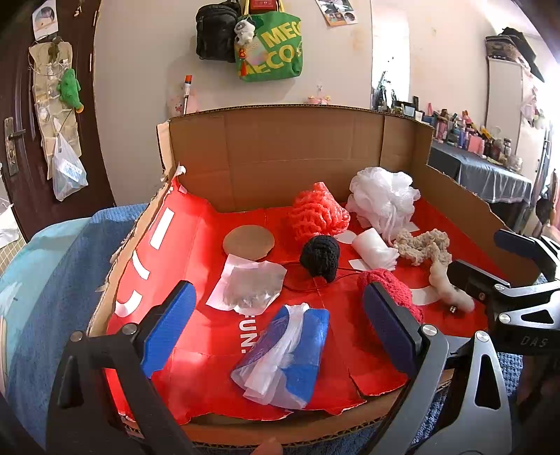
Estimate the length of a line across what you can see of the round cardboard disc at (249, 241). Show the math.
Real size ≈ 5.4 cm
Opposite edges: (225, 235), (273, 247)
Size in pixels = sqrt((273 - 225)^2 + (247 - 235)^2) = 49 px
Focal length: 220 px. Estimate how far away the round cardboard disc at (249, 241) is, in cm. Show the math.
Depth = focal length * real size / size in pixels = 220 * 5.4 / 49 = 24.2 cm
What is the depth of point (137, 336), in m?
0.060
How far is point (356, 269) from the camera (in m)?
0.194
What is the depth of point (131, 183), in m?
1.199
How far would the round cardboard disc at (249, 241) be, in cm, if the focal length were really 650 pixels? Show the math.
Depth = focal length * real size / size in pixels = 650 * 5.4 / 49 = 71.6 cm
